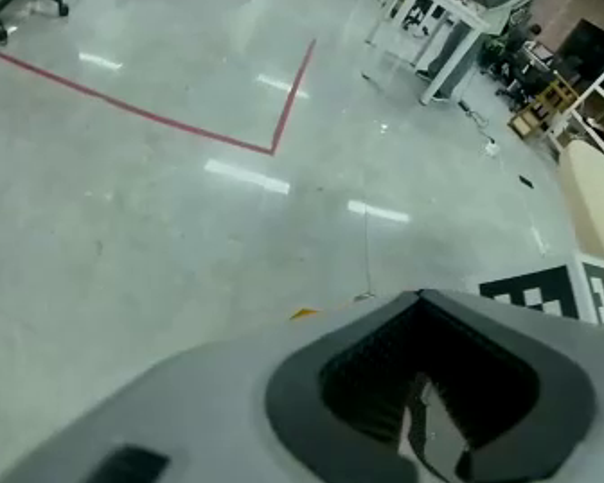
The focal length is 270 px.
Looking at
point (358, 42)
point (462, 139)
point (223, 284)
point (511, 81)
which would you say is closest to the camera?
point (223, 284)

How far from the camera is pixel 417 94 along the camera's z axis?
1.737 metres

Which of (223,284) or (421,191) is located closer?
(223,284)

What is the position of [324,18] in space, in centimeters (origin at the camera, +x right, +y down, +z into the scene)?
(4.4, -192.3, 192.1)

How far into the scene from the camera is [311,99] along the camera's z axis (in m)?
1.309

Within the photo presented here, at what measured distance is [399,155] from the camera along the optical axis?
130.3 cm

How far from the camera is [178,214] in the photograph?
874mm

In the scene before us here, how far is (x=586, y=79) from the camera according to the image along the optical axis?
1.636 metres

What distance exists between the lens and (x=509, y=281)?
0.414ft

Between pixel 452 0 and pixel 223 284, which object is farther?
pixel 452 0

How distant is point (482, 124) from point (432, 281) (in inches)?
72.61

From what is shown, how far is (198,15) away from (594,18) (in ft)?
17.206

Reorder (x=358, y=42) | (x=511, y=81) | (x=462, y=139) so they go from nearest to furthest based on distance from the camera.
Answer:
(x=462, y=139)
(x=358, y=42)
(x=511, y=81)

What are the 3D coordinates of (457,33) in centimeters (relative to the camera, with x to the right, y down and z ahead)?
(112.6, -163.5, 146.1)

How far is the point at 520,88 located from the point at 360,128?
321.2cm

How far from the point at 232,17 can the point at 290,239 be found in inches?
61.95

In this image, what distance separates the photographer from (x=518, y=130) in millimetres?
2068

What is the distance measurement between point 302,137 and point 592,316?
1198 mm

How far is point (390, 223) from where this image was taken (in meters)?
1.077

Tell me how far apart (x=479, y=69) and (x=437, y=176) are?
11.227 ft

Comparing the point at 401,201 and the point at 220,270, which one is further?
the point at 401,201

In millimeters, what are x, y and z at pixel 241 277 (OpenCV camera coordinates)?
(-172, 104, 846)

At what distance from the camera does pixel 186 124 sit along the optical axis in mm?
1020
